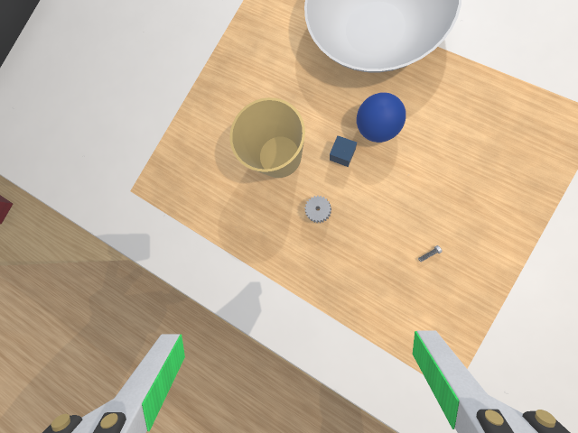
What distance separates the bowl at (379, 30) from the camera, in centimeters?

39.1 centimeters.

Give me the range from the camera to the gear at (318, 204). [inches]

14.1 inches.

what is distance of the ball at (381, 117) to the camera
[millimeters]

326 millimeters.

